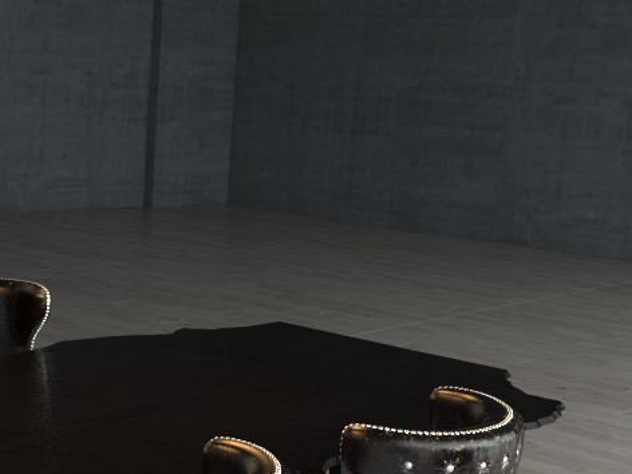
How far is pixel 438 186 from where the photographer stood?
52.5 ft

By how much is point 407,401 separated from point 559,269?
1034cm

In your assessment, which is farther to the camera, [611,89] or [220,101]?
[220,101]

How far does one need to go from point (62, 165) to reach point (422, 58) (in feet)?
16.3

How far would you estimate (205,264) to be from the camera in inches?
465

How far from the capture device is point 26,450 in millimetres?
2560

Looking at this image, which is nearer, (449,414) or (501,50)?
(449,414)

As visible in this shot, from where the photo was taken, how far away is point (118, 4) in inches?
634

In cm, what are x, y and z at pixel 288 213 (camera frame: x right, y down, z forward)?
(-41, -34, 1741)

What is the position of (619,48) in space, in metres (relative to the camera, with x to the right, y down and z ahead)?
(3.50, -2.19, 14.48)

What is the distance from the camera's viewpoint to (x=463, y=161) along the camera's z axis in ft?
51.7

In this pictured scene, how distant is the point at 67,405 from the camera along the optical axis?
2.95 metres

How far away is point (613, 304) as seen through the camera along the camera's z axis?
11.2 metres

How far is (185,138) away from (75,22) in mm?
2572

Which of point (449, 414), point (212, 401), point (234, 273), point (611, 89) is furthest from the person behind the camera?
point (611, 89)

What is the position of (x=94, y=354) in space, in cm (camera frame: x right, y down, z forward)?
(-67, 35, 354)

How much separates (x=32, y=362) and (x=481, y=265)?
10187 millimetres

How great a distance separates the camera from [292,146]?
1740 centimetres

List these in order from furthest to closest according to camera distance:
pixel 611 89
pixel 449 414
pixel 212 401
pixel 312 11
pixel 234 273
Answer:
pixel 312 11 → pixel 611 89 → pixel 234 273 → pixel 212 401 → pixel 449 414

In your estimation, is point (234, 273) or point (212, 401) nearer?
point (212, 401)

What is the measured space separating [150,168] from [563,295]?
285 inches

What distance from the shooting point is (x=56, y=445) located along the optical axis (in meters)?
2.62

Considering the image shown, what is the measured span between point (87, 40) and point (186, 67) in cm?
181
